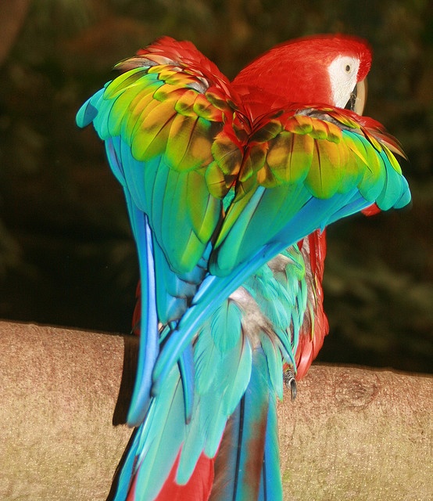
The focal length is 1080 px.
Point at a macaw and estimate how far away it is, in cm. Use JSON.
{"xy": [233, 245], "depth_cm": 81.9}
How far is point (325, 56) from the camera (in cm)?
109.7
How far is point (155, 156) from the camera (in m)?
0.865
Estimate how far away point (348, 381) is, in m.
1.039
